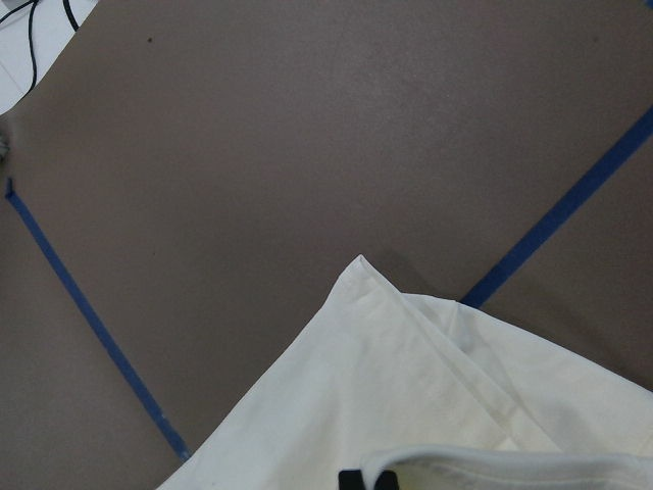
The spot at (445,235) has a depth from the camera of 11.0 inches.
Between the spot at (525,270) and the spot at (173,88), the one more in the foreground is the spot at (525,270).
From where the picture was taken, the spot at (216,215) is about 13.4 inches away.
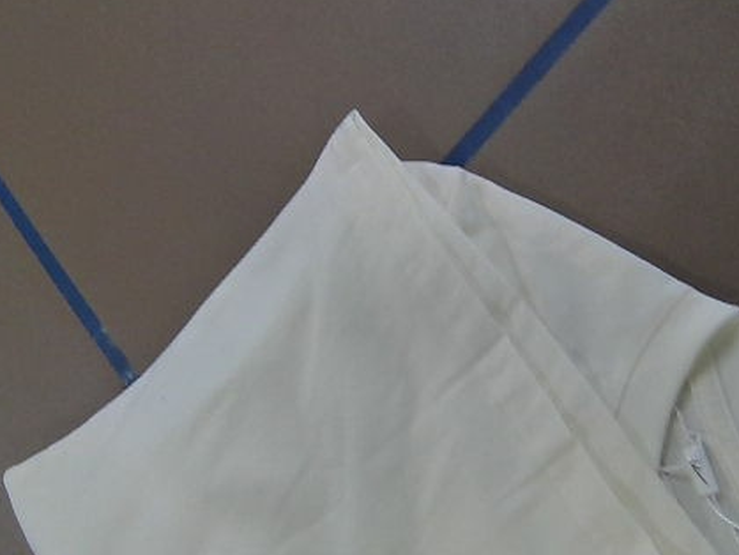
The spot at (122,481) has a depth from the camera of 17.0 inches.
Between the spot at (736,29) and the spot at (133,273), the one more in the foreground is the spot at (736,29).
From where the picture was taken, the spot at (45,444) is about 18.4 inches away.
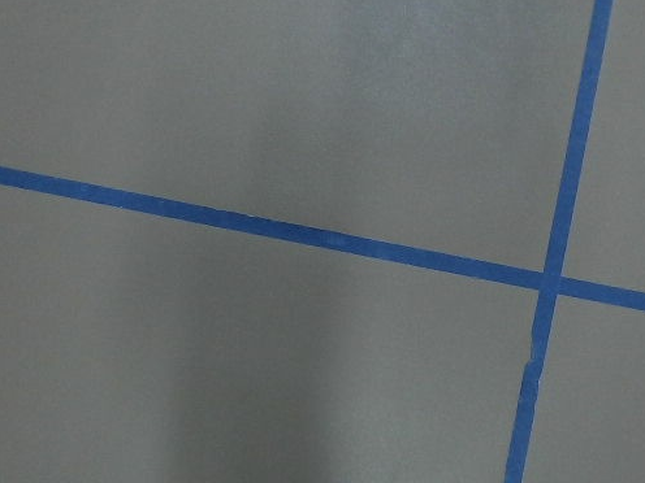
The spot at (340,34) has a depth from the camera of 13.4 inches.
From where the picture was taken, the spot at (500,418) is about 13.0 inches away.
